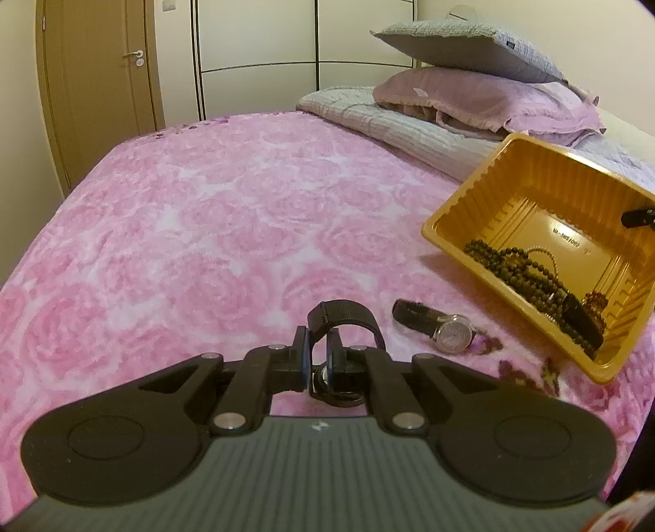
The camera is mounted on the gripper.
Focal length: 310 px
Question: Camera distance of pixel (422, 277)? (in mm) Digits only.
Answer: 318

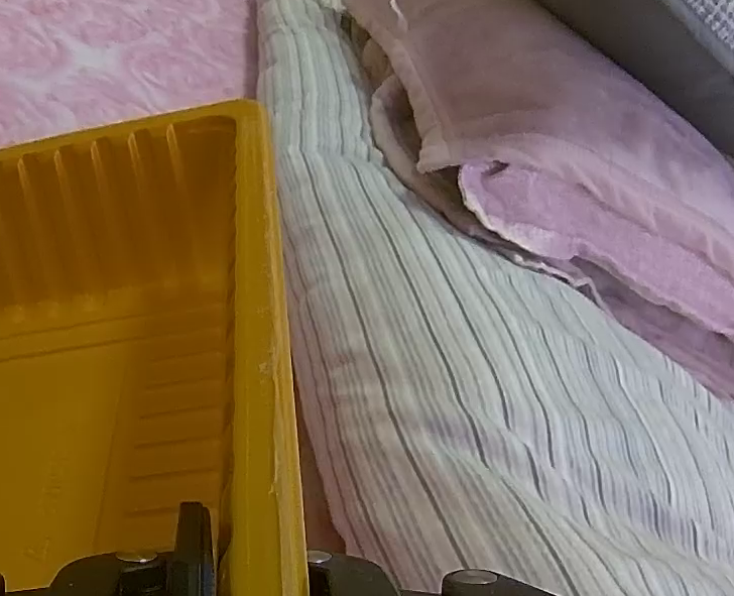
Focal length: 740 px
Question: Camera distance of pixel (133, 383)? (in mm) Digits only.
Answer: 250

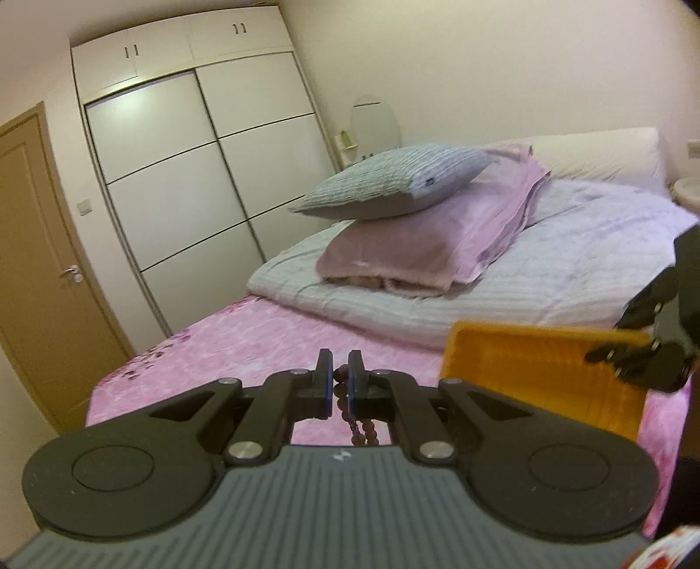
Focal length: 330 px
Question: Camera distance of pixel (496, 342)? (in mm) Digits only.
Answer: 399

